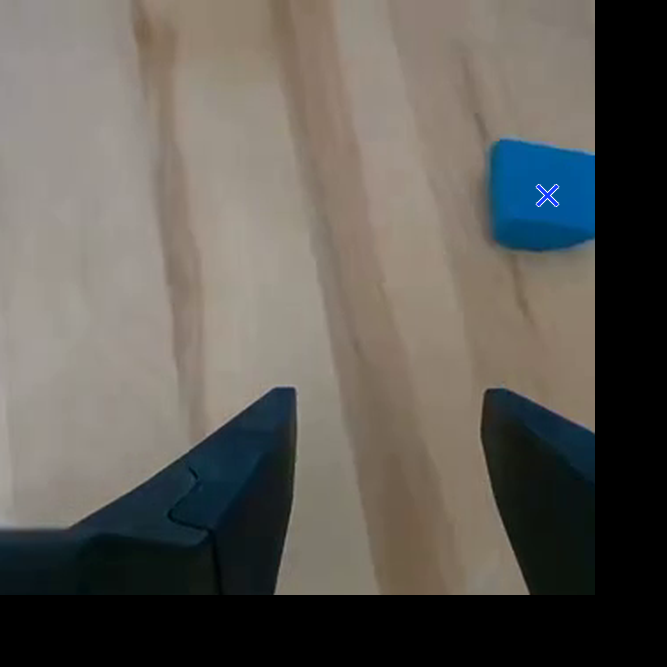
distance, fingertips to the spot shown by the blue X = 11.6 centimeters
